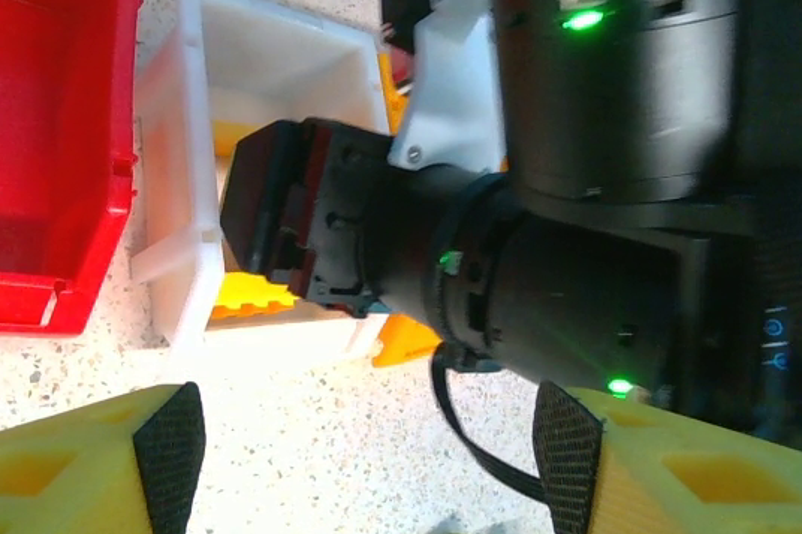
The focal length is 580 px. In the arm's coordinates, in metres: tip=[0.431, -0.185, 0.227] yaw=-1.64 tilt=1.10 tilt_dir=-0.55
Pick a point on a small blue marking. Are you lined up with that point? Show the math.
Small blue marking: at (777, 329)
Where the gripper would land if lowered vertically: (27, 445)
Offset right in the picture: about 0.061 m
Offset up in the picture: about 0.015 m
Picture right, in the arm's axes = (cos(yaw), sin(yaw)) = (cos(-1.64), sin(-1.64)) = (-0.069, -0.998)
Picture up, in the arm's axes = (-sin(yaw), cos(yaw)) = (0.998, -0.069)
Move = offset right * picture right + offset up * picture up = 0.061 * (-0.069, -0.998) + 0.015 * (0.998, -0.069) = (0.011, -0.062) m
New position = tip + move = (0.431, -0.185) + (0.011, -0.062) = (0.442, -0.247) m
Distance to move = sqrt(0.011^2 + (-0.062)^2) = 0.063 m
Lined up (within 0.02 m)? 0.063 >= 0.02, so no
